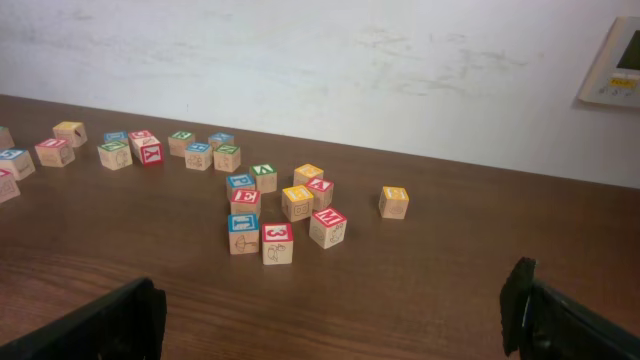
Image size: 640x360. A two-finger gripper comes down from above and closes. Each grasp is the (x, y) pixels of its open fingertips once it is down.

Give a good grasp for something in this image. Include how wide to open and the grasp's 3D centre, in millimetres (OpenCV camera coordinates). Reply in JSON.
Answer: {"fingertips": [[308, 245], [348, 226]], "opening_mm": 61, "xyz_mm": [14, 65, 374]}

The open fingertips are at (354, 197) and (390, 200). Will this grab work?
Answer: No

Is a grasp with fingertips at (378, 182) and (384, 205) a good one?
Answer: No

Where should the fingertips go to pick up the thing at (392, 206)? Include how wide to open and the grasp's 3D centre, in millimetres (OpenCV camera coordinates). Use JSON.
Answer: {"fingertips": [[372, 207], [409, 210]], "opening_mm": 51, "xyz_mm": [99, 40, 435]}

